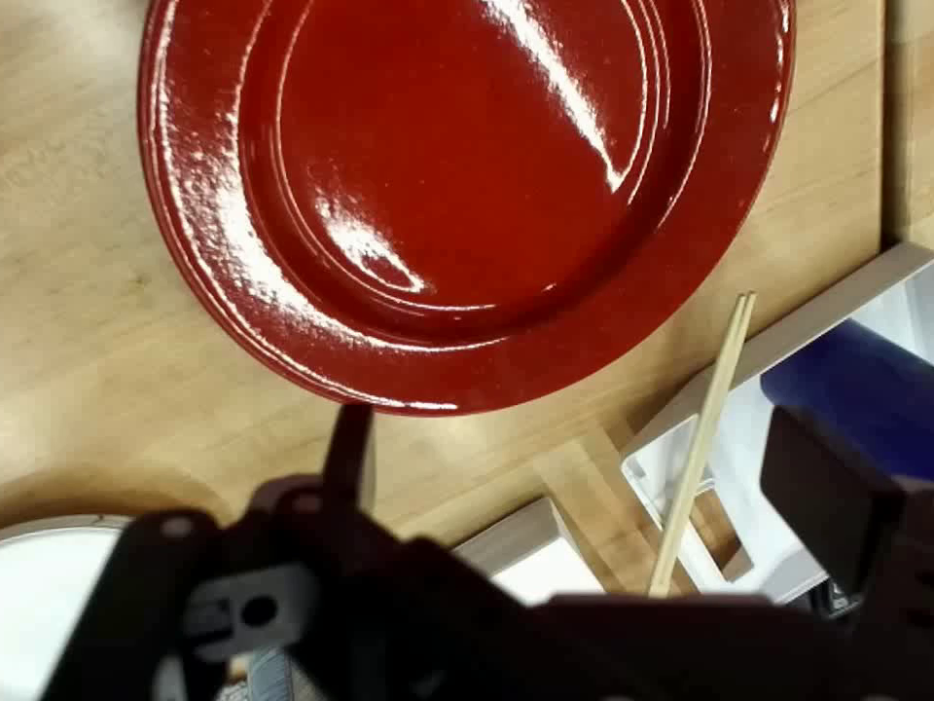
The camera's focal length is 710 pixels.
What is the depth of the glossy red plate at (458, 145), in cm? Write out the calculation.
Physical span ≈ 25.0 cm
Edges: (152, 208), (749, 208)
Apparent span = 749 - 152 = 597 px
Distance = focal length * physical span / apparent span = 710 * 25.0 / 597 = 29.7 cm
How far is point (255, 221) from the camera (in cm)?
27.8
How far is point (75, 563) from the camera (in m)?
0.346
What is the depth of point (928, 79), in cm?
34.2
